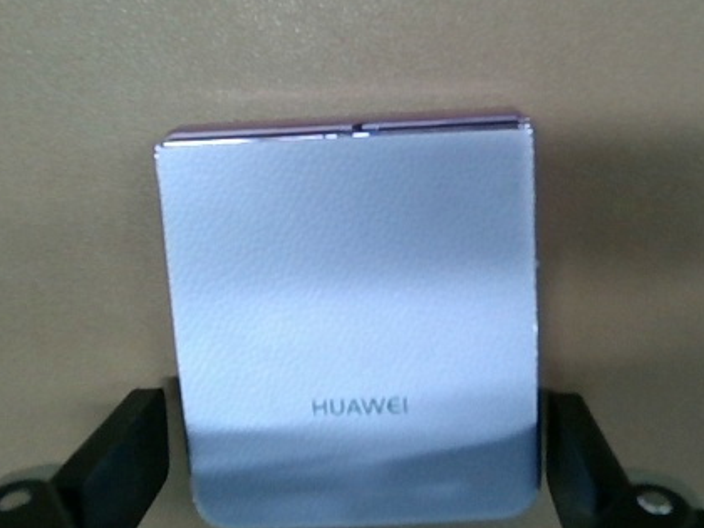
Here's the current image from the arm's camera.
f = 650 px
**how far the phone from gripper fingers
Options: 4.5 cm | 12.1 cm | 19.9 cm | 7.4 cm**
4.5 cm

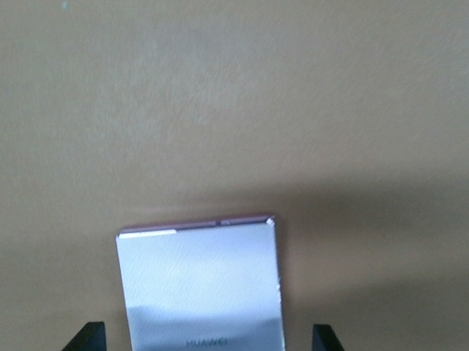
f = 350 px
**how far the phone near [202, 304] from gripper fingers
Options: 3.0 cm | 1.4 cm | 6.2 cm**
1.4 cm

